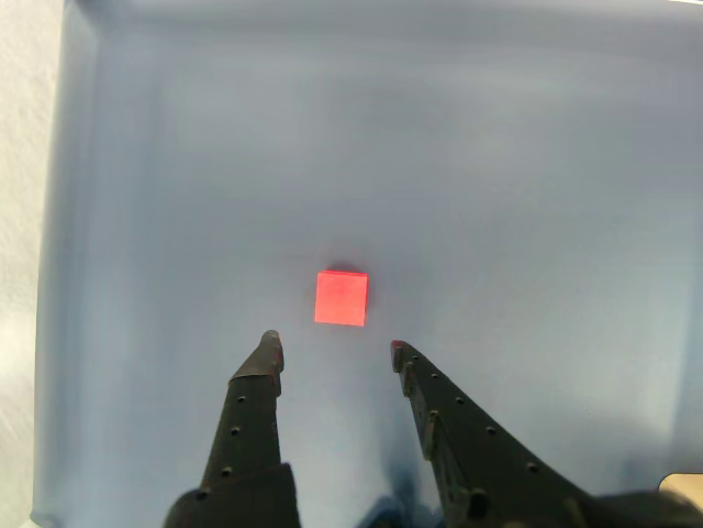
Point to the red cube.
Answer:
(342, 298)

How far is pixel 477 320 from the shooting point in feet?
0.618

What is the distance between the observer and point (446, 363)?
0.620ft

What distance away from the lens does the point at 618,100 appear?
0.605 ft

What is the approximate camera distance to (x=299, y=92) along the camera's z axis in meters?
0.183

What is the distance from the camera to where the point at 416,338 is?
0.188 metres

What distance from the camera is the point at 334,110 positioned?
184 millimetres

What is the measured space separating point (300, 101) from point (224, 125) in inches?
2.13

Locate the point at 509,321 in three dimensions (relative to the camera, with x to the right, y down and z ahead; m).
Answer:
(0.115, 0.040, 0.189)

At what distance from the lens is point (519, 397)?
0.190m

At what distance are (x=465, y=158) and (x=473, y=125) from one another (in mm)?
23

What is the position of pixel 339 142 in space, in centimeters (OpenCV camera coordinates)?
(-0.3, -8.3, 18.5)

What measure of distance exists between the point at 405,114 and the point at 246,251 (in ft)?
0.471

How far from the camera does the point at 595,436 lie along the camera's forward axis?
192 mm

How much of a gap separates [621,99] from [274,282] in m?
0.274
